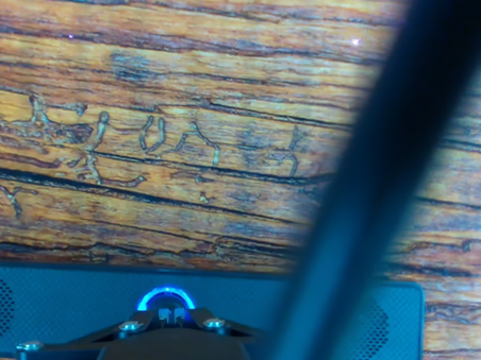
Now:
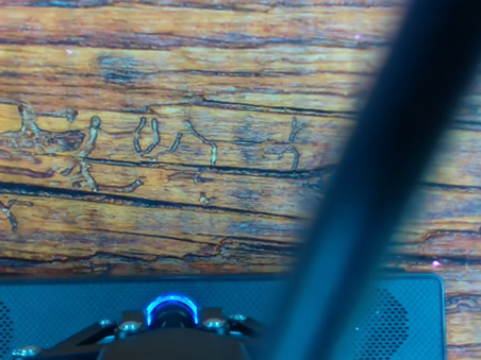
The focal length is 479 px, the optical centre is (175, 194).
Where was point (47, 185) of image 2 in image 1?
[53, 175]
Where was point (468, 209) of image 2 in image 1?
[453, 224]
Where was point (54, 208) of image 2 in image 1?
[58, 198]
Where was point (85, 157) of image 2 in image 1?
[92, 151]
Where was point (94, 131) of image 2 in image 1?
[102, 126]
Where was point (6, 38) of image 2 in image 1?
[23, 29]
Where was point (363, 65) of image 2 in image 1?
[366, 81]
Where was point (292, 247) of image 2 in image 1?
[284, 250]
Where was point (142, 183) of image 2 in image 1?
[145, 179]
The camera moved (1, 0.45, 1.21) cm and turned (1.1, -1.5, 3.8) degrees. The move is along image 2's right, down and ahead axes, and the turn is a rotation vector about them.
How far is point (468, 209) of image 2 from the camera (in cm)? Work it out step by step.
Match in image 1: (453, 224)
Lens distortion: small
Corrected for the turn = (453, 224) rotated by (-1.1, 1.5, -3.8) degrees = (472, 215)
Parallax in y = 215 − 209 = 6 px, too small to triangulate
Depth by eye ≈ 32.9 cm
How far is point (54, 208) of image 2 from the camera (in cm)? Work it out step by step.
Match in image 1: (58, 198)
Lens distortion: small
Corrected for the turn = (58, 198) rotated by (-1.1, 1.5, -3.8) degrees = (72, 214)
Parallax in x = 72 − 54 = 18 px
Pixels from centre = 72 − 175 = -103 px
Depth = (focal length × move right − pixels from centre × move ahead) ÷ parallax = (479 × 1 − (-103) × 1.21) ÷ 18 = (479 − (-124.63)) ÷ 18 = 603.63 ÷ 18 = 33.5 cm
